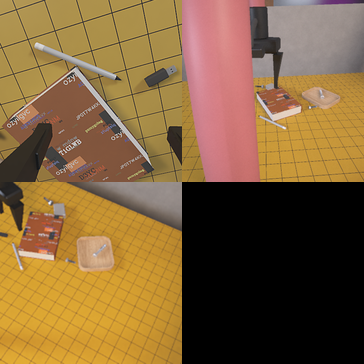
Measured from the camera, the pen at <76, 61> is 0.243 m away.
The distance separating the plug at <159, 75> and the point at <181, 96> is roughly 0.050 m.
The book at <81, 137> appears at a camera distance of 0.251 m.
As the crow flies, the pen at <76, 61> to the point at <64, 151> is 0.121 m.
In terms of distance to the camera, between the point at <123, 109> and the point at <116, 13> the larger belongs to the point at <123, 109>.
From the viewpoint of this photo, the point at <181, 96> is 0.263 m away.
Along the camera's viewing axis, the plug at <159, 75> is 0.243 m out.
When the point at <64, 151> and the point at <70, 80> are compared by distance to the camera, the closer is the point at <70, 80>.
